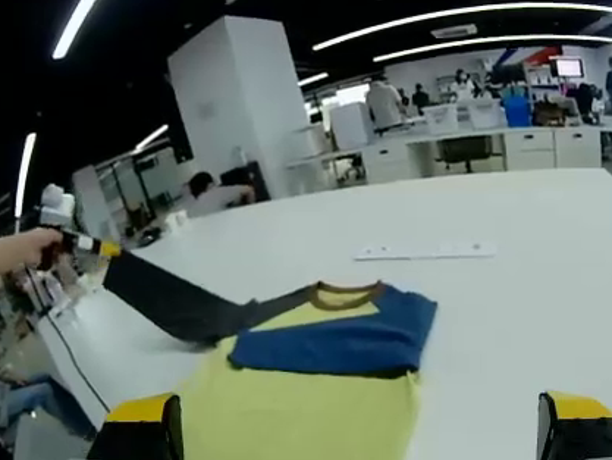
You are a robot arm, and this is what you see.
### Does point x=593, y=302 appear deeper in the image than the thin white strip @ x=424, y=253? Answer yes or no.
No.

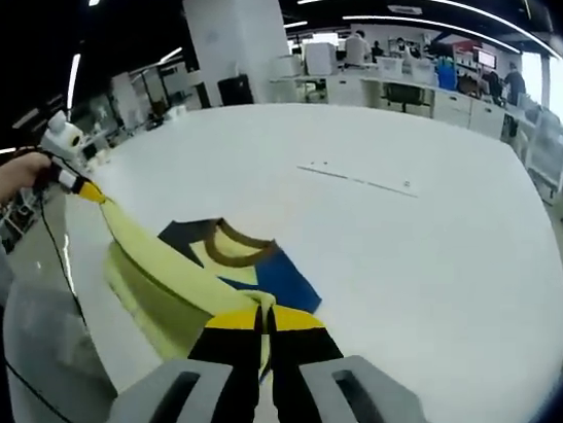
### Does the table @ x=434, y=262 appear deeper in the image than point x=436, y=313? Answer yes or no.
Yes.

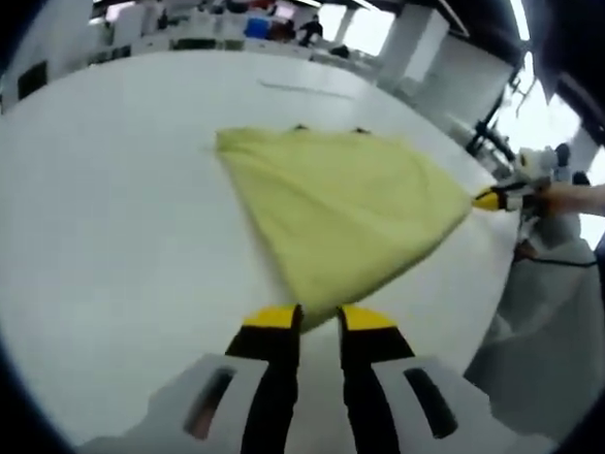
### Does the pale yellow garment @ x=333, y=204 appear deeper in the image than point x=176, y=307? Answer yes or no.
Yes.

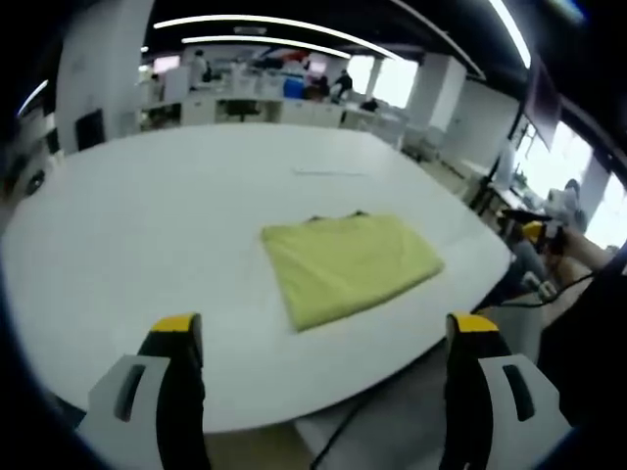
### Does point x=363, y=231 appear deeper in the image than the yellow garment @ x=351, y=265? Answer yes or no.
Yes.

